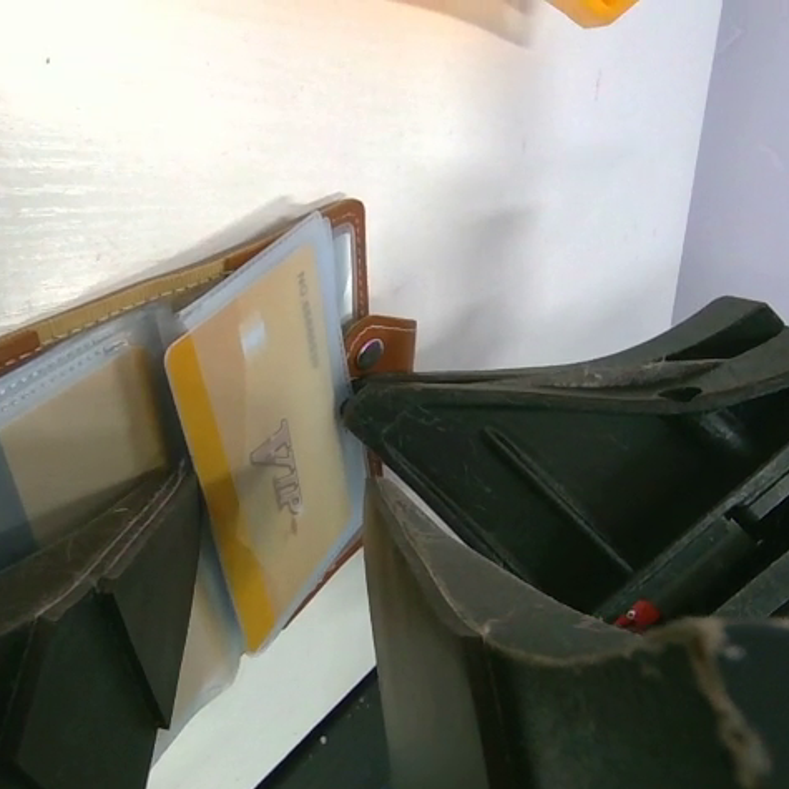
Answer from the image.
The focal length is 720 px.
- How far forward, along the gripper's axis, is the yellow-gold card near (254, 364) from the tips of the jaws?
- 2.5 centimeters
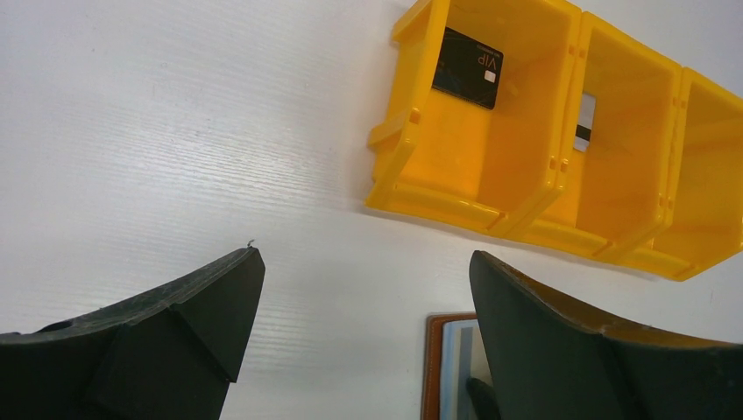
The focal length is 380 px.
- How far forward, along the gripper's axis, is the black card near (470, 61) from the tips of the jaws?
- 22.7 centimeters
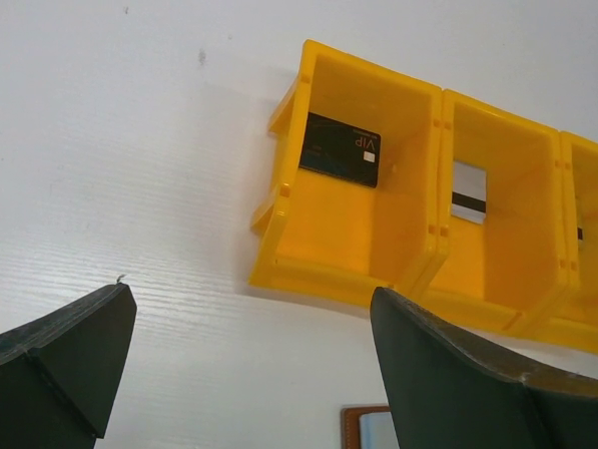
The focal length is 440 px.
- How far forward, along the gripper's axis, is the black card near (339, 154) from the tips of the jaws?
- 22.6 centimeters
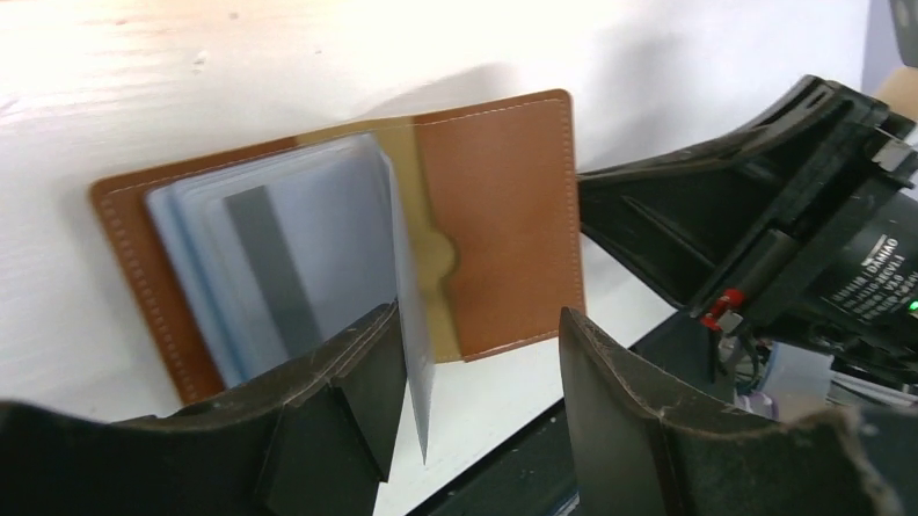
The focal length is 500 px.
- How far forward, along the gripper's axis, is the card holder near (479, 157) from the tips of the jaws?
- 6.0 centimeters
